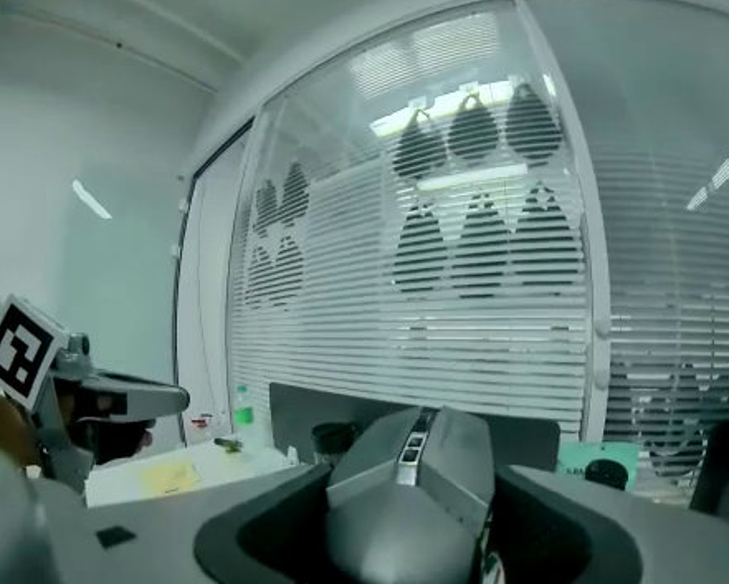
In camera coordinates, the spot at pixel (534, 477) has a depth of 5.8 cm.
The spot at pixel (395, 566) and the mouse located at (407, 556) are 0.5 cm apart.
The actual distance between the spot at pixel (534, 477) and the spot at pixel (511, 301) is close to 46.1 cm.
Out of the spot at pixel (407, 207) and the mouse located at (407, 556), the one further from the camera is the spot at pixel (407, 207).
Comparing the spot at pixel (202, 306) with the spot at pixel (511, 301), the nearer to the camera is the spot at pixel (511, 301).
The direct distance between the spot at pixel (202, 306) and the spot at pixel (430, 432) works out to 172.2 cm.
